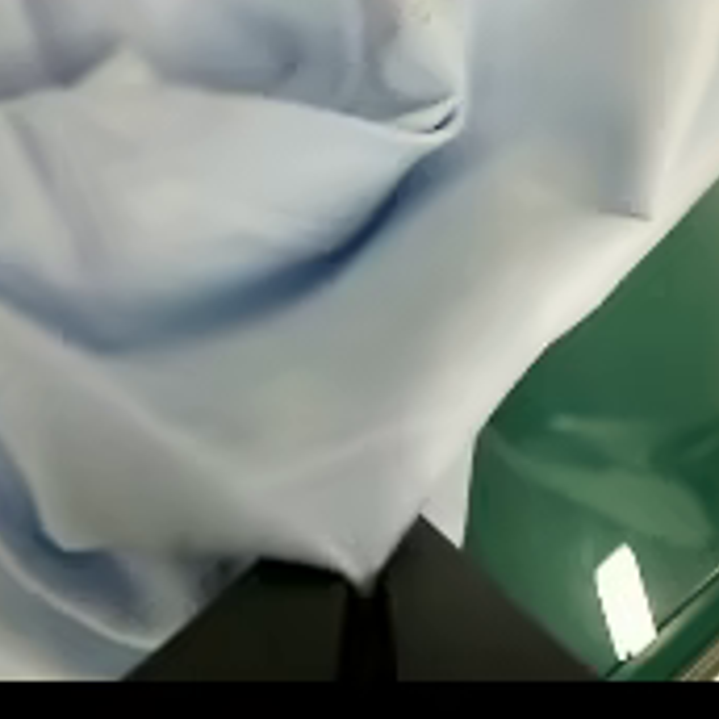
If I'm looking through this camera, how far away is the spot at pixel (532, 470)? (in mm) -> 429
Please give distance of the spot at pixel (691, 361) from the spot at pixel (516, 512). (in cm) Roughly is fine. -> 12
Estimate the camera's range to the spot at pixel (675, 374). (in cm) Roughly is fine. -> 46
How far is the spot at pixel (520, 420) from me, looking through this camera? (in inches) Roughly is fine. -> 17
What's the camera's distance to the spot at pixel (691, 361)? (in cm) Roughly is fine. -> 47
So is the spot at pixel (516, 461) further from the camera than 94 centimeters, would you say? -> no
